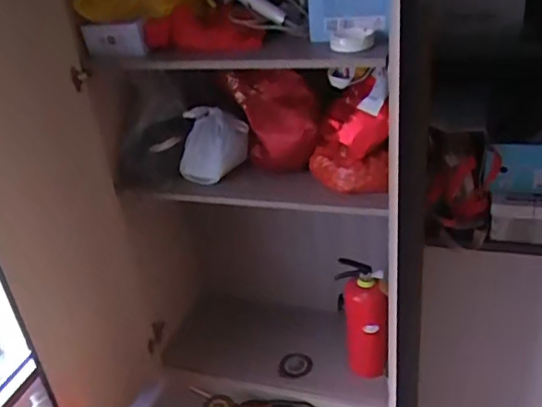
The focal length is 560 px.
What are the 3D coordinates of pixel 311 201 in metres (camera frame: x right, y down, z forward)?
(0.100, -0.006, 1.377)

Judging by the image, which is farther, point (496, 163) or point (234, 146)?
point (234, 146)

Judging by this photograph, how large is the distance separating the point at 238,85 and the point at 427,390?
2.976ft

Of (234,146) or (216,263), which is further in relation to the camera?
(216,263)

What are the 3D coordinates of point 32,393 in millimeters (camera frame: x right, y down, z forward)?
(-560, 446, 1313)

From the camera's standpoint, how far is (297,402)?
1.613 meters

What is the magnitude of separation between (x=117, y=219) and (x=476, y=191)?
0.950 meters

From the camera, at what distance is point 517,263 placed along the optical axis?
1.211 m

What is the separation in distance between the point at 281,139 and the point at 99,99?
43.2cm

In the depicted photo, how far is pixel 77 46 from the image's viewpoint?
120.7cm

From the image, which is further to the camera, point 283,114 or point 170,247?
point 170,247

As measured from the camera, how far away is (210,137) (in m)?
1.376

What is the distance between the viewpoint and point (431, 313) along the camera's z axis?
4.390ft

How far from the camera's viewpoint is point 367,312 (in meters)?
1.541

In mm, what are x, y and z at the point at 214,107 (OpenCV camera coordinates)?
(-136, -230, 1347)

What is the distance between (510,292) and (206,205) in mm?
748

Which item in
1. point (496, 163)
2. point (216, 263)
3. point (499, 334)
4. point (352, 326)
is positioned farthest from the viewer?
point (216, 263)

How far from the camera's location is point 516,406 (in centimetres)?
144.1

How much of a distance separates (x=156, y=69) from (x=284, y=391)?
0.974 metres

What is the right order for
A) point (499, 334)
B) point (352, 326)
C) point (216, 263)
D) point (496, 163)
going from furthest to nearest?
1. point (216, 263)
2. point (352, 326)
3. point (499, 334)
4. point (496, 163)

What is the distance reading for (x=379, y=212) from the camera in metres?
1.265

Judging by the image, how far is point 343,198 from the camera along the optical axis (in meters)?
1.313

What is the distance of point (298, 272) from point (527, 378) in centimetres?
66.0
